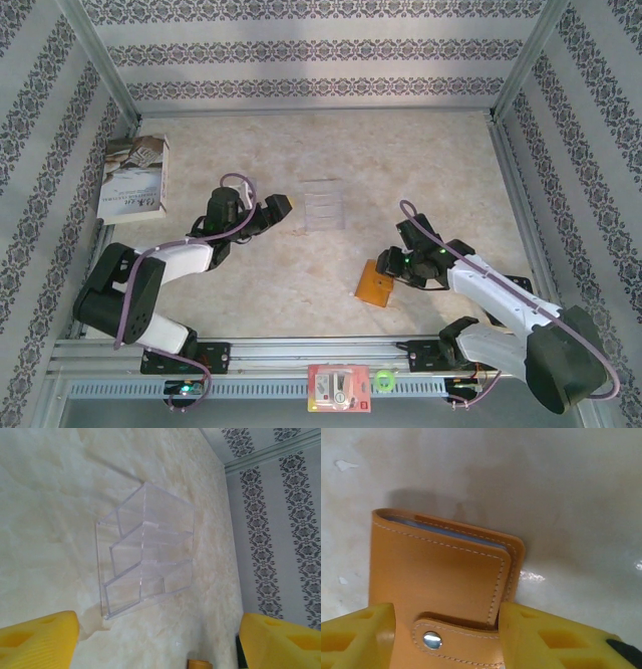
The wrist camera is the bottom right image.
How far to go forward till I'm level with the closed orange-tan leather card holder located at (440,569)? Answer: 23 millimetres in the pointing direction.
